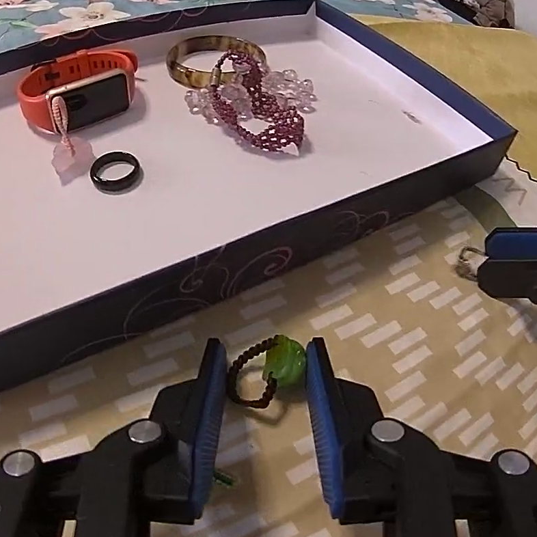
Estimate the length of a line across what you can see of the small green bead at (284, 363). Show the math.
True size ≈ 1.5 cm
Endpoints: (280, 386), (290, 338)
Size in pixels = √((290 − 280)² + (386 − 338)²) = 49 px
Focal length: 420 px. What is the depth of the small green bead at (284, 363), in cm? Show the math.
Distance = focal length × true size ÷ size in pixels = 420 × 1.5 ÷ 49 = 12.9 cm
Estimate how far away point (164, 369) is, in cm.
12.6
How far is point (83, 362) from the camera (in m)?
0.123
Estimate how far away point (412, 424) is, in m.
0.121
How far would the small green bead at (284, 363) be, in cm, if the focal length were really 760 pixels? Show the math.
Distance = focal length × true size ÷ size in pixels = 760 × 1.5 ÷ 49 = 23.3 cm
